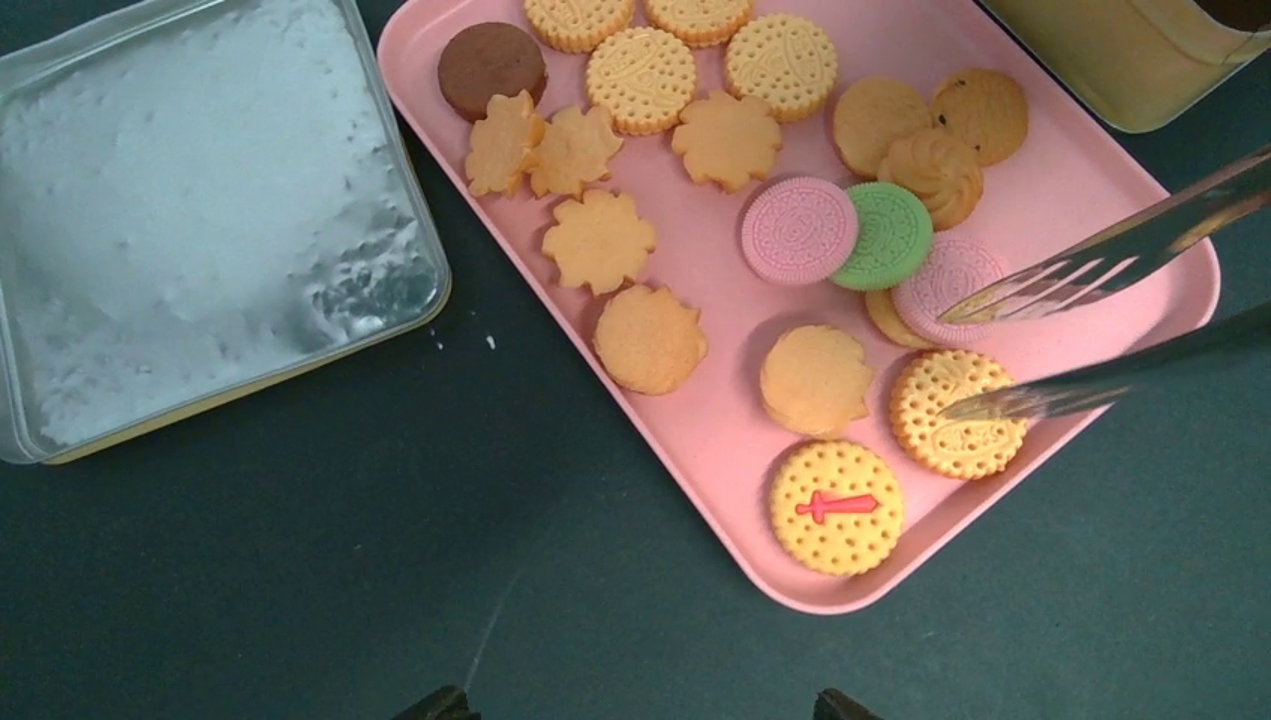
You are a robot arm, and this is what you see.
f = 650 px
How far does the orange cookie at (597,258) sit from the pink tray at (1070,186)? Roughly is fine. 19 cm
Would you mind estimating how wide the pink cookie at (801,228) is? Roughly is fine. 4 cm
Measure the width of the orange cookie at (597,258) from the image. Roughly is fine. 4 cm
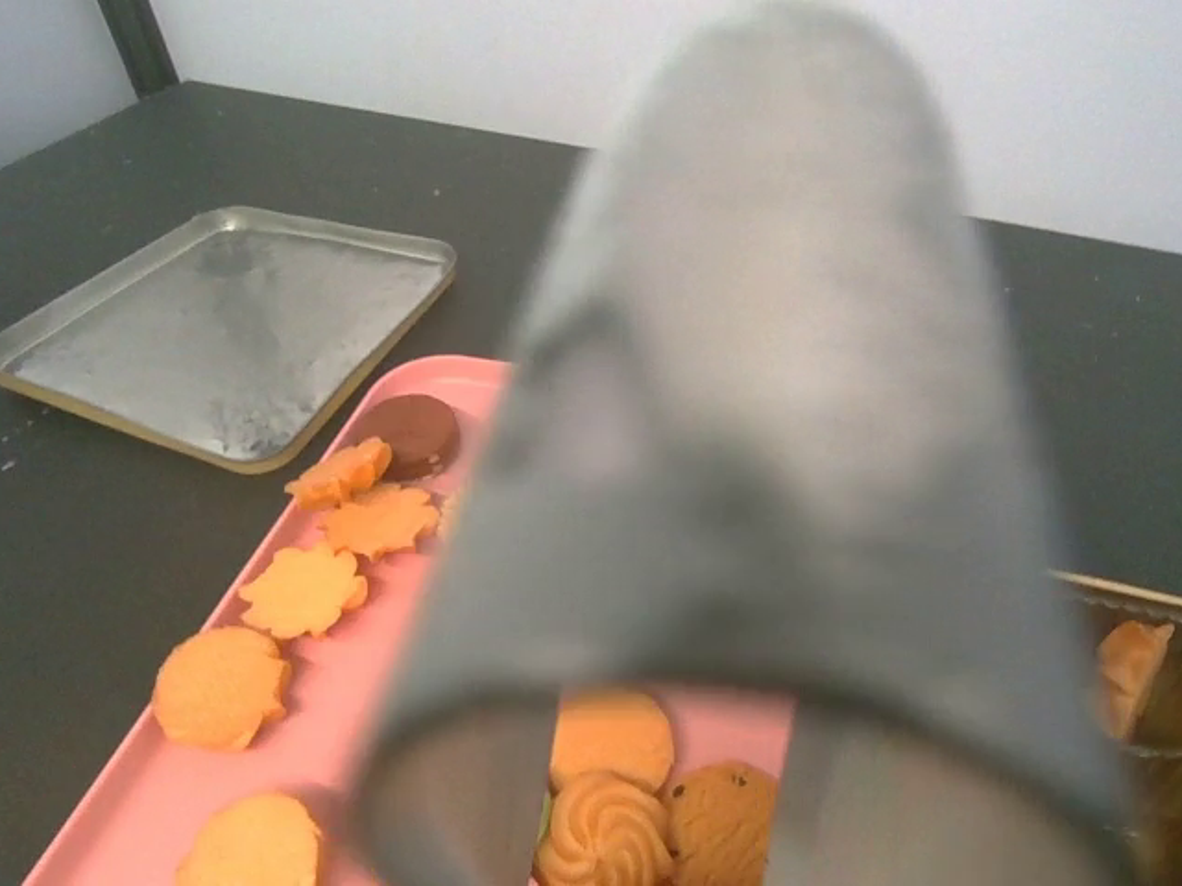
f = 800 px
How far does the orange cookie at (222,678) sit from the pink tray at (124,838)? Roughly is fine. 5 cm
